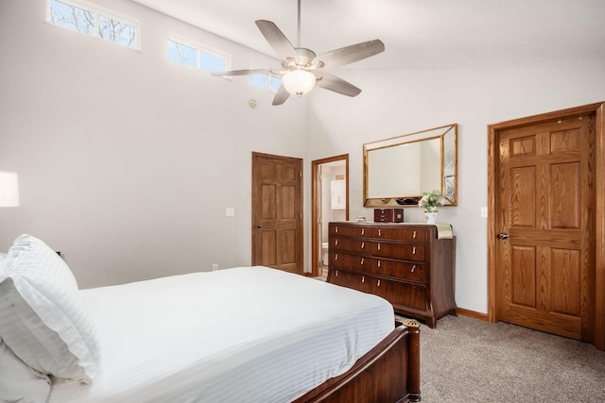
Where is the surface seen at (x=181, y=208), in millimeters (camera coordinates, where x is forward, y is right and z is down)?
(3865, -1555, 85)

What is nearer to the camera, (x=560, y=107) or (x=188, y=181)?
(x=560, y=107)

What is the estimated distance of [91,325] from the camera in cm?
106

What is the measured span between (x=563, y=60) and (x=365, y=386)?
3.18 meters

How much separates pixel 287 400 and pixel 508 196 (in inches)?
121

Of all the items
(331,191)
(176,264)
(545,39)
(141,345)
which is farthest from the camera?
(331,191)

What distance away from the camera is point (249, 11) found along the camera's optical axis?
127 inches

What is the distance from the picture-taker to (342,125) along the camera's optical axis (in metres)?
4.74

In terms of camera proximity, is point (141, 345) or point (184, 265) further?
point (184, 265)

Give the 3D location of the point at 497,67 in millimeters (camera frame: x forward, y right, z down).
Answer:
(3119, 2016, -1386)

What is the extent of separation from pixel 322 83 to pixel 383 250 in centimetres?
196

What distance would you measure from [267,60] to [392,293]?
12.9 ft

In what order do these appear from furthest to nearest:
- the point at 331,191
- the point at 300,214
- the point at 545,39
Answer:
1. the point at 331,191
2. the point at 300,214
3. the point at 545,39

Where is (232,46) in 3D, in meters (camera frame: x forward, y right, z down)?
(4.36, -1.02, -2.24)

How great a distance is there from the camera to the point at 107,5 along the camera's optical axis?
335cm

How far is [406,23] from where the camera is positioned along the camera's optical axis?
260cm

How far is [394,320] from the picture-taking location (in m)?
1.79

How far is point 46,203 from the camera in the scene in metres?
3.00

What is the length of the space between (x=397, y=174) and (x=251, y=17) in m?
2.56

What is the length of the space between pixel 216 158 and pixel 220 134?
1.13ft

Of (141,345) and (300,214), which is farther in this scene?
(300,214)

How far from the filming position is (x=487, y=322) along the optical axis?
3.15 metres

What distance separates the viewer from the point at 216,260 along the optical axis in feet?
13.8
